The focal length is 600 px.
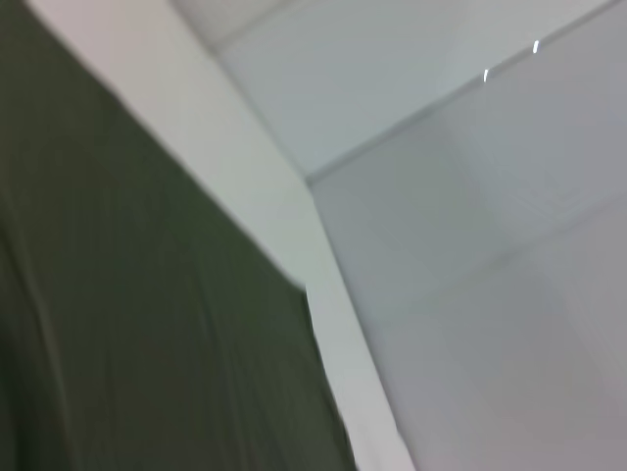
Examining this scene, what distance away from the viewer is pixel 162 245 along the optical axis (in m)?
0.486

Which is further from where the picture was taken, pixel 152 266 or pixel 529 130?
pixel 529 130

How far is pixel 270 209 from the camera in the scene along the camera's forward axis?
89.9cm

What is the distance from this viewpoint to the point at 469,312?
1.034 metres

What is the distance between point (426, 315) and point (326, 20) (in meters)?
0.554

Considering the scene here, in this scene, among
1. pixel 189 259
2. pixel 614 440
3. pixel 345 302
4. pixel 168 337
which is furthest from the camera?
pixel 345 302

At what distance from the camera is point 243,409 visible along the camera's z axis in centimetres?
47.3

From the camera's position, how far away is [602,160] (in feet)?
3.446

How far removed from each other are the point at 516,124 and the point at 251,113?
508 mm

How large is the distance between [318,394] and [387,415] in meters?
0.331

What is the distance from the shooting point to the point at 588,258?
98.8cm

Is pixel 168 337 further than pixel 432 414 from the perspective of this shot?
No

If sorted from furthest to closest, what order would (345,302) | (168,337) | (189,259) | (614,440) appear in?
(345,302) > (614,440) > (189,259) > (168,337)

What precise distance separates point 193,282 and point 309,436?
0.640ft

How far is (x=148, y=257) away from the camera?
0.453m

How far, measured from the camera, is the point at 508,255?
3.439 ft

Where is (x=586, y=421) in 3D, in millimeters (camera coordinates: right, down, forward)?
(410, 267, 885)

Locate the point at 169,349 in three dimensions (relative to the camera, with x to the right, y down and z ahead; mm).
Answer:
(-94, 76, 414)

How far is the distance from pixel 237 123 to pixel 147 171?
0.458 metres

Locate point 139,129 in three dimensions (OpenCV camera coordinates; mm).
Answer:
(-158, -104, 568)

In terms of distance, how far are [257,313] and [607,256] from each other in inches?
25.58

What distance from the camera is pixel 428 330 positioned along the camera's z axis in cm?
105.1

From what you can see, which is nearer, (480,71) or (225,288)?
(225,288)
